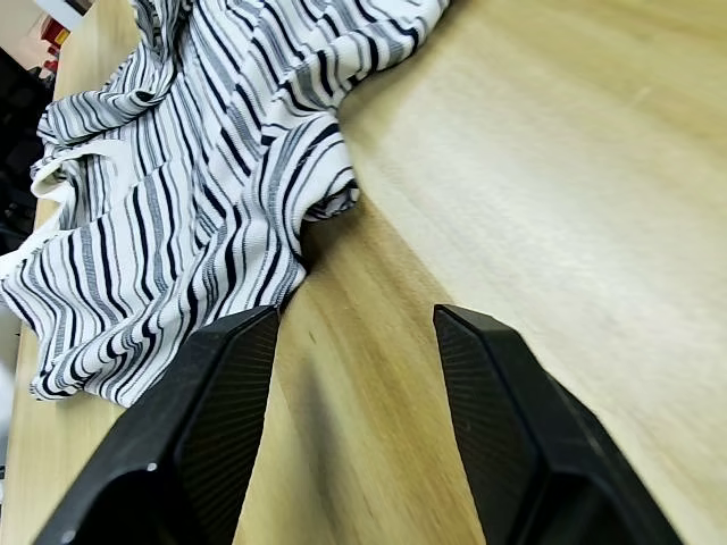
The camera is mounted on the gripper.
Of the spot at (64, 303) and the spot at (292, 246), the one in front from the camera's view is the spot at (292, 246).
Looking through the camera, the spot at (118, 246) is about 173 mm away.
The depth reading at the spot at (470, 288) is 96 mm.
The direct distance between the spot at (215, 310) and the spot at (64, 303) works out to 103 mm.
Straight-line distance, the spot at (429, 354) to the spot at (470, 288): 22 mm.
